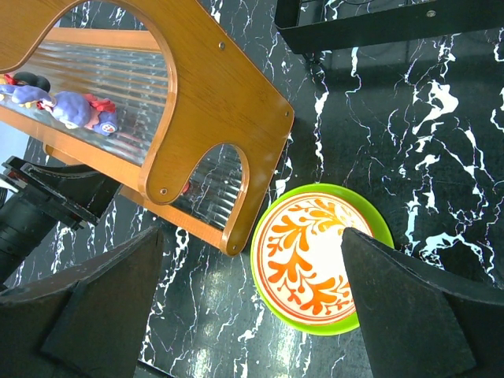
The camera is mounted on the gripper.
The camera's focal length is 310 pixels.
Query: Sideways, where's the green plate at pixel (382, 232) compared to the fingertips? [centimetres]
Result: 11.9 centimetres right
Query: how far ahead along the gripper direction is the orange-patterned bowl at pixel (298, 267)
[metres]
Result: 0.064 metres
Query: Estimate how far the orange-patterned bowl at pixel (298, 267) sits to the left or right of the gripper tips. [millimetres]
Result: 46 millimetres right
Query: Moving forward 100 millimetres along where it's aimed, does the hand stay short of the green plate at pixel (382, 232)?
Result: No
